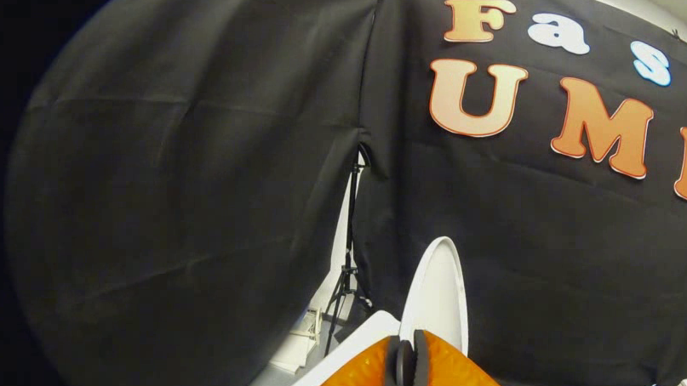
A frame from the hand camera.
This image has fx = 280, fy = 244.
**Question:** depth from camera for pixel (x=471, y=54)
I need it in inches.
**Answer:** About 33.5 inches.

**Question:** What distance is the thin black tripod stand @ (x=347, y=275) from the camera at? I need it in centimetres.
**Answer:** About 120.8 centimetres.

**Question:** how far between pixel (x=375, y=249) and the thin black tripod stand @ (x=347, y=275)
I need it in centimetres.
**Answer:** About 19.3 centimetres.

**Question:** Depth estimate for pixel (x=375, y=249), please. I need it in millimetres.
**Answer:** About 1171 millimetres.

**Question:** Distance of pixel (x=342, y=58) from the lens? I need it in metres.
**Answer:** About 0.917 metres.

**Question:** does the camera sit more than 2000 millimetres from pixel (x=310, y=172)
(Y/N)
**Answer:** N.

